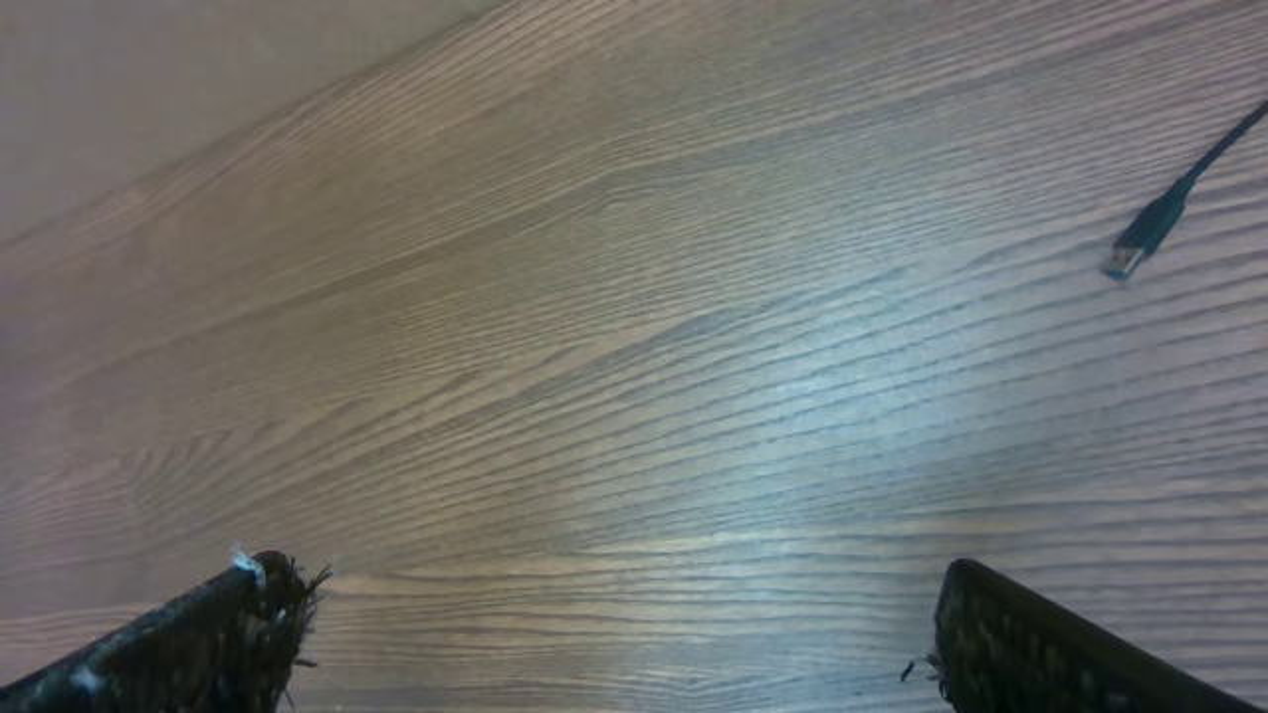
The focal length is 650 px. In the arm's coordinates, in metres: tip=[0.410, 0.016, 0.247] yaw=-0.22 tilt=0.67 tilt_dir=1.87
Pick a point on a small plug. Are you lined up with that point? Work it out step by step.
Small plug: pixel (1162, 214)
Where the gripper would land if it went straight down: (812, 484)
Gap right in the image: about 0.157 m
Gap up in the image: about 0.123 m
Image right, in the arm's axes = (cos(yaw), sin(yaw)) = (cos(-0.22), sin(-0.22)) = (0.976, -0.218)
Image up, in the arm's axes = (-sin(yaw), cos(yaw)) = (0.218, 0.976)
Move = gap right * image right + gap up * image up = 0.157 * (0.976, -0.218) + 0.123 * (0.218, 0.976) = (0.180, 0.086) m
Goal = tip + move = (0.410, 0.016) + (0.180, 0.086) = (0.590, 0.102) m
Distance to move = sqrt(0.180^2 + 0.086^2) = 0.199 m
Lined up (within 0.02 m)? 0.199 >= 0.02, so no
